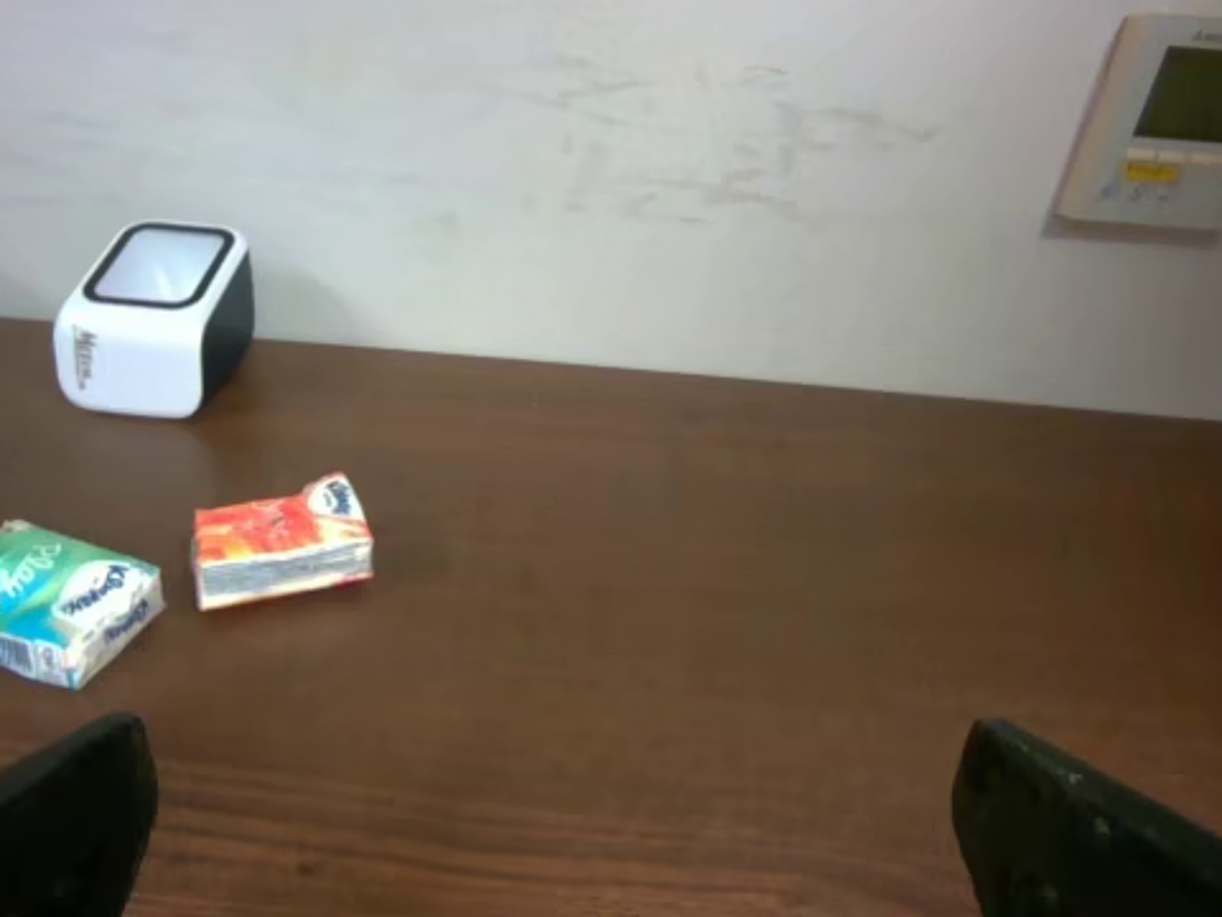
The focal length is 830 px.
Compute the real length of the orange-red snack packet located at (283, 546).
[a] 13.8 centimeters
[b] 7.4 centimeters
[c] 4.0 centimeters
[d] 2.1 centimeters
=> b
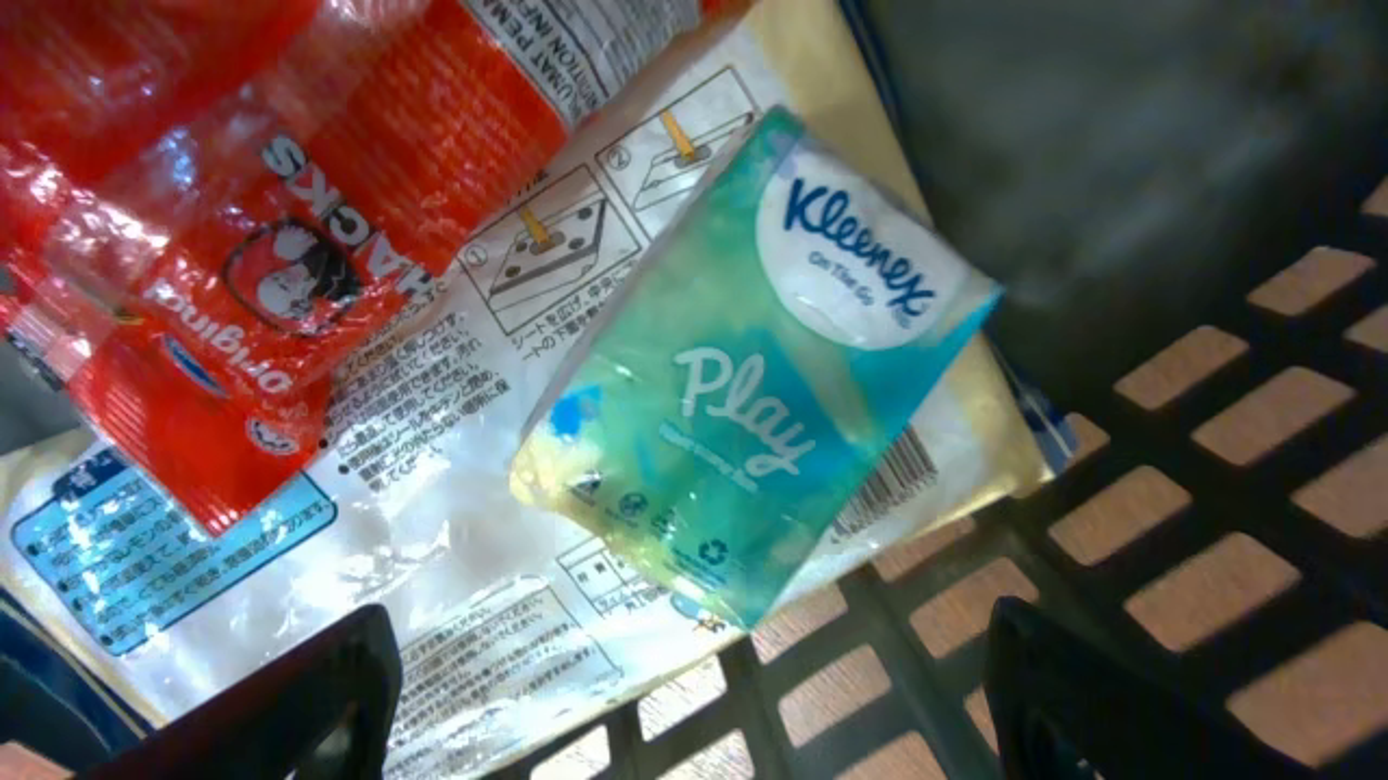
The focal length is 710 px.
Compute the real length of the packet located at (797, 315).
[a] 7.3 centimeters
[b] 4.1 centimeters
=> a
